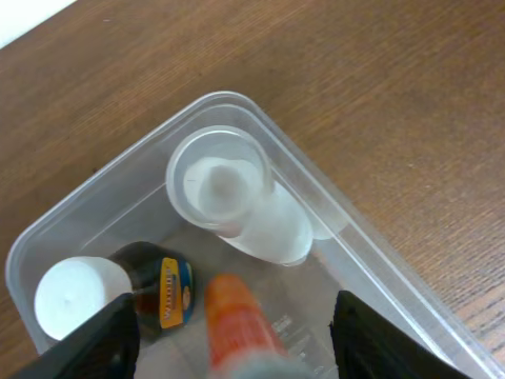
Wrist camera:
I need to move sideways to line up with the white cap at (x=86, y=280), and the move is 5 cm left.
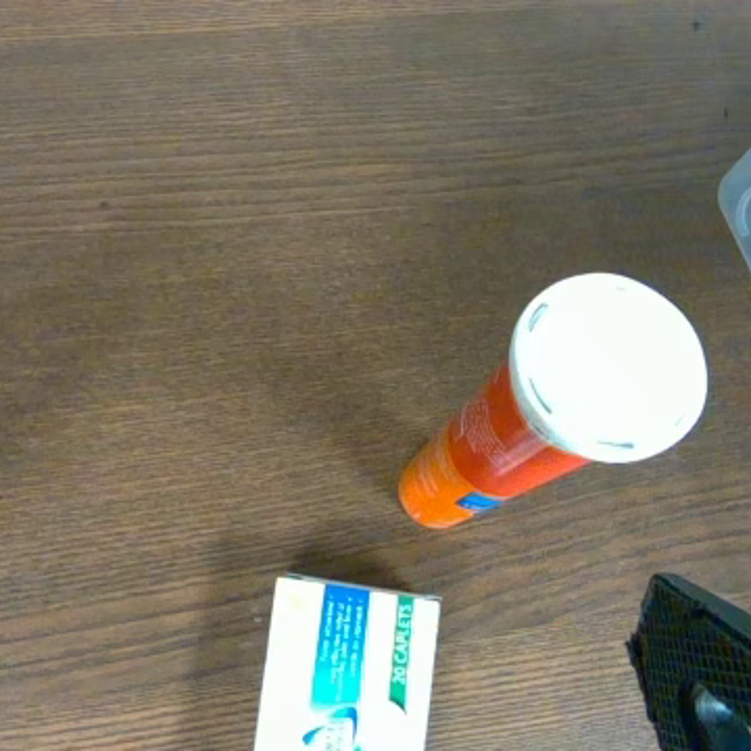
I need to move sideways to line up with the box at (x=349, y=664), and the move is 1 cm right.
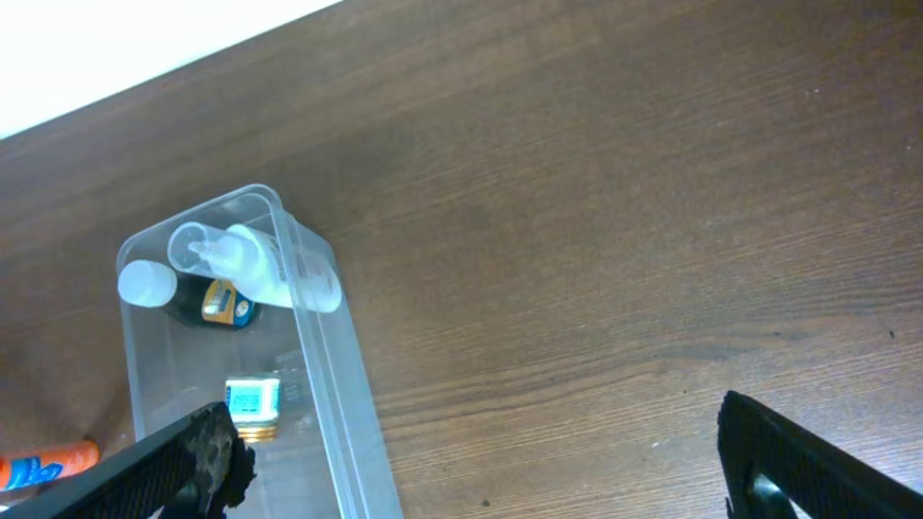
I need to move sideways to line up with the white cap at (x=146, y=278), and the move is 21 cm left.
